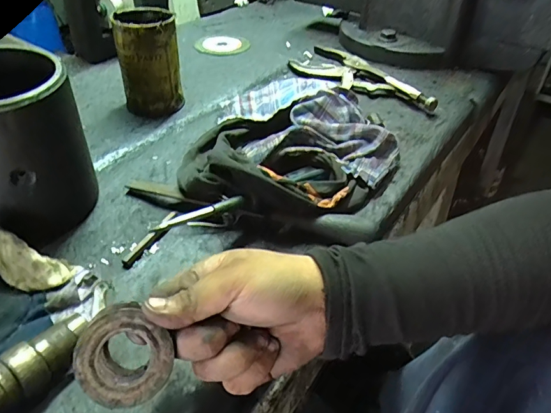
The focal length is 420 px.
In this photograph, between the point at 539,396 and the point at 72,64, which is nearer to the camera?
the point at 539,396

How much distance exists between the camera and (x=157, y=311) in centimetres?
23.0

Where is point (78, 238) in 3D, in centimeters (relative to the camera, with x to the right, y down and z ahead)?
(-18.1, 3.0, 39.1)

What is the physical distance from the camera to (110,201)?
0.430m

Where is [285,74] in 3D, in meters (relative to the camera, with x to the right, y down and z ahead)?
(0.016, -0.215, 0.686)

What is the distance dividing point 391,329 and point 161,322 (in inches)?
5.39

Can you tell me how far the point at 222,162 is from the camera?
1.255 feet

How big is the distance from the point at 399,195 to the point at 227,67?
0.386 m

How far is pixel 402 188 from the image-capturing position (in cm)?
45.2

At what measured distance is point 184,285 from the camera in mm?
258

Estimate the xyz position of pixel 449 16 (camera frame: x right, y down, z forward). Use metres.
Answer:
(0.268, -0.291, 0.641)

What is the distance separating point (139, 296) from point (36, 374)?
95 mm

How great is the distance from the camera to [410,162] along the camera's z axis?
481 mm

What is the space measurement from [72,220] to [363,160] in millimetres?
296

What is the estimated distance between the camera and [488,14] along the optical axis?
1.942 ft

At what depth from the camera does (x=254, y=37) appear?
31.48 inches

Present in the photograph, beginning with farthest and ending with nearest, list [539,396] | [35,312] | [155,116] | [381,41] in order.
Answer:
[381,41], [155,116], [35,312], [539,396]

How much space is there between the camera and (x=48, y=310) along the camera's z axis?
323 millimetres

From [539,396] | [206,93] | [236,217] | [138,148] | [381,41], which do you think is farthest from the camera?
[381,41]

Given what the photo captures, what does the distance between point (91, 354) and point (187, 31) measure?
0.712 m

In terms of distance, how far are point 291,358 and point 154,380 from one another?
79 mm

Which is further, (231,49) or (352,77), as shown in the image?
(231,49)

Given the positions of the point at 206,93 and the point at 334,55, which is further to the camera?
the point at 334,55
